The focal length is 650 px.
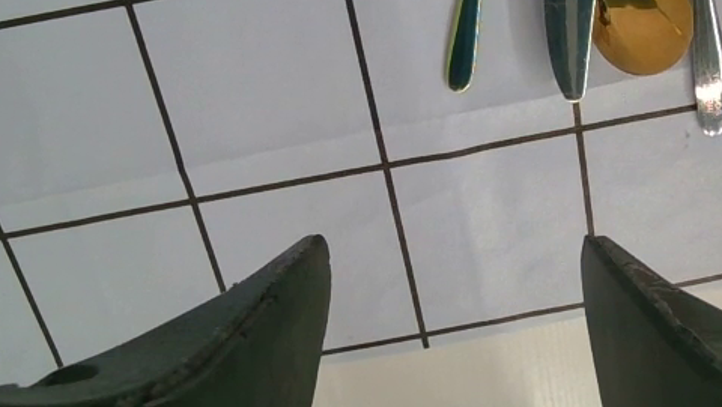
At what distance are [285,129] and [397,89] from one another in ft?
0.16

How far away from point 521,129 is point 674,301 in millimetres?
174

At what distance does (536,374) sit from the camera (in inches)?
12.01

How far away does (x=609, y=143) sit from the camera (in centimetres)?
25.9

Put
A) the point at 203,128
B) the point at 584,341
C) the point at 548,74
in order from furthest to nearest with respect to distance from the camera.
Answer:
1. the point at 584,341
2. the point at 203,128
3. the point at 548,74

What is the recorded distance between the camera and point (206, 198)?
0.28m

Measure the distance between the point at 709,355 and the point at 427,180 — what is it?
0.660ft

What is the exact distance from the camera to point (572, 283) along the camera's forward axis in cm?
28.6

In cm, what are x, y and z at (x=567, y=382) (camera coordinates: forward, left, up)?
(30.6, -10.1, -8.7)

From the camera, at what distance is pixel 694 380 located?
7.2cm

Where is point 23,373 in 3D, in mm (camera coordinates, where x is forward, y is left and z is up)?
(325, 152, -77)

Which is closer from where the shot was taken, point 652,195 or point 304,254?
point 304,254

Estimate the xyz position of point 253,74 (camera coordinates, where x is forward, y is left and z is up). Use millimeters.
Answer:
(263, 41, 52)

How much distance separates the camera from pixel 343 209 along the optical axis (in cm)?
28.1

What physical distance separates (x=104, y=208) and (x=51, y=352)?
0.258ft

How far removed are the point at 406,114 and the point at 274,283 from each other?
0.528 feet

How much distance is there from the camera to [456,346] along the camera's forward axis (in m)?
0.30

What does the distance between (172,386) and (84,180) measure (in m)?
0.23

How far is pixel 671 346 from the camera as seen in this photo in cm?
8.1

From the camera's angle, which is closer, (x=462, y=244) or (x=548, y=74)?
(x=548, y=74)

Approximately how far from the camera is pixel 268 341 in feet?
0.34

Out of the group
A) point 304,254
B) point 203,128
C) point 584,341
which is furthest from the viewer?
point 584,341

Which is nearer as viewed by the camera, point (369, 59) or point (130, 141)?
point (369, 59)
